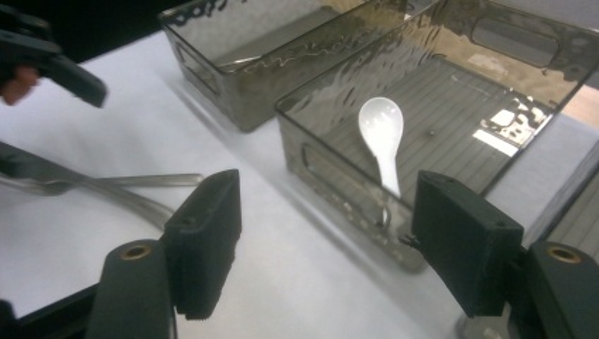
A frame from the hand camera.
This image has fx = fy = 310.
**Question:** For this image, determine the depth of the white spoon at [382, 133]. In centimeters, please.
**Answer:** about 29.0 centimeters

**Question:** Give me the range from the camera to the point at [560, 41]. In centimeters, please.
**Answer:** about 28.6 centimeters

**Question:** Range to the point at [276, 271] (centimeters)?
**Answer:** about 23.5 centimeters

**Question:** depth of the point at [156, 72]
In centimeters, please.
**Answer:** about 40.5 centimeters

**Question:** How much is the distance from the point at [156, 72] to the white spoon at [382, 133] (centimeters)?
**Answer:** about 30.6 centimeters

